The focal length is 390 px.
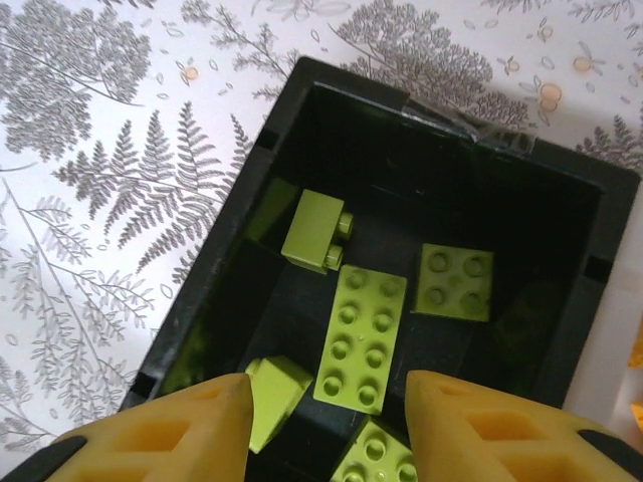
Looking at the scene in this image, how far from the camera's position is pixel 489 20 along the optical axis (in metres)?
0.223

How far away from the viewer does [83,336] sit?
0.208 meters

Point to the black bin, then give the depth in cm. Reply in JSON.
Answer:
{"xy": [332, 121], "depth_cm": 14.9}

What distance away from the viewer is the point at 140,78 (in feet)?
0.777

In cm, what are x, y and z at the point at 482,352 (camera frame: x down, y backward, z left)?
(4.7, -16.4, -6.7)

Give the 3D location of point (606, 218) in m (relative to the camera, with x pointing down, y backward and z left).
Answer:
(-0.007, -0.119, -0.086)

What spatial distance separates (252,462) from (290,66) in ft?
0.690

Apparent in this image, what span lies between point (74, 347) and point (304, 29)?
222 millimetres

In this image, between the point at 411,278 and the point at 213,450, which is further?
the point at 411,278

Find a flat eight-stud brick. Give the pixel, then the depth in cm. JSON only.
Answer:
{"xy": [362, 336], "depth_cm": 17.1}

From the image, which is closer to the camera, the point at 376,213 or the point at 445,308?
the point at 445,308

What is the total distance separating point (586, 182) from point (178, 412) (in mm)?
130

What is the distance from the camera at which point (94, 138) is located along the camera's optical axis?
231mm

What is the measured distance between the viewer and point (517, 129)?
0.209 m

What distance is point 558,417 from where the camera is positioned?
67 mm

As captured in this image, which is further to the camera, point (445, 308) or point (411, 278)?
point (411, 278)

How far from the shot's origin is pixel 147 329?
20.6 centimetres

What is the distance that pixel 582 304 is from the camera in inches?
4.53

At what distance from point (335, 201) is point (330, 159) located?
23 mm
